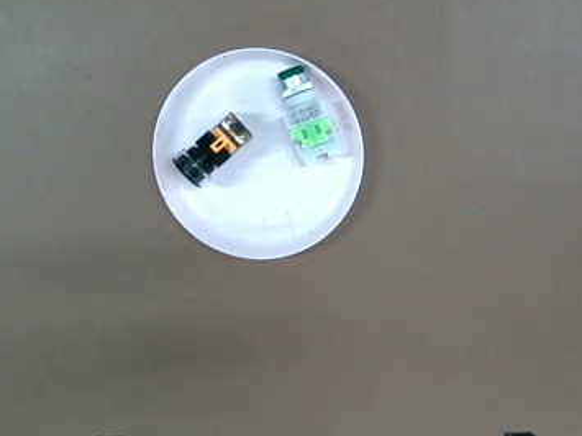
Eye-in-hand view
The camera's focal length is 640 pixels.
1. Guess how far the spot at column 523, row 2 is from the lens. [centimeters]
52.9 cm
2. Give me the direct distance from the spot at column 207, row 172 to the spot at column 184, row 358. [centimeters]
18.6 cm
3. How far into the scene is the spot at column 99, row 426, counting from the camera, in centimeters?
64.5 cm
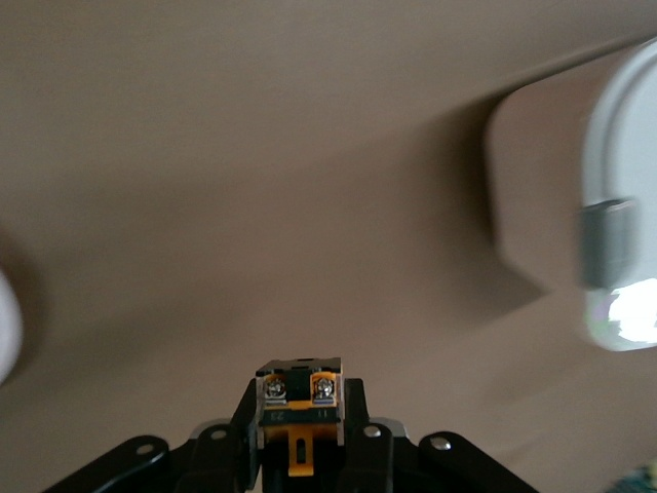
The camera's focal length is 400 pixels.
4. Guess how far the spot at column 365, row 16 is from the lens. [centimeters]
32.2 cm
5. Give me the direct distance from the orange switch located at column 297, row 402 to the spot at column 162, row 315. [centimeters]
26.8 cm
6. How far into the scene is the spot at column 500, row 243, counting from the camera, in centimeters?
42.9 cm
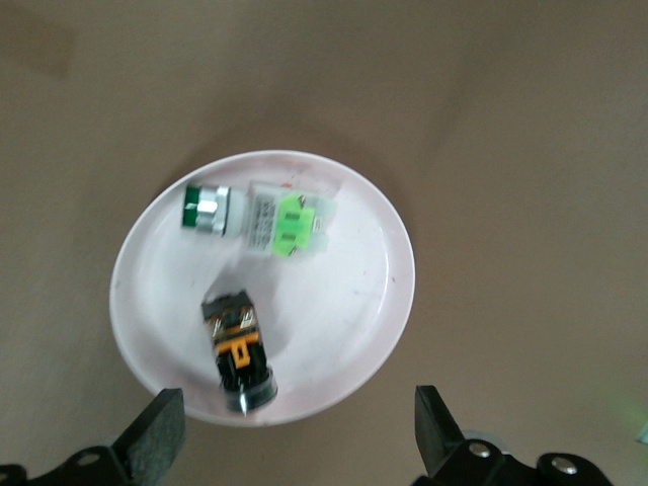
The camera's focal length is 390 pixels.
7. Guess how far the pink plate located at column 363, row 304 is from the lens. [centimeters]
27.9 cm
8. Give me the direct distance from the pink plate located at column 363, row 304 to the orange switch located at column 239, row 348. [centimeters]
9.5 cm
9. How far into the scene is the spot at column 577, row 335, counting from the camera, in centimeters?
35.5 cm
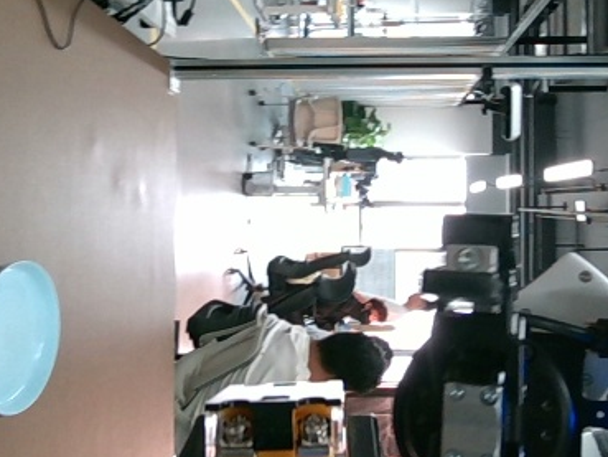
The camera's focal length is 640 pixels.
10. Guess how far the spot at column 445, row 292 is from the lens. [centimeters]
26.6 cm
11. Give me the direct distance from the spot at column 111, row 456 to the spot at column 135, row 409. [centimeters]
13.5 cm
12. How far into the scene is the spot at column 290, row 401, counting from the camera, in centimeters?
12.9 cm
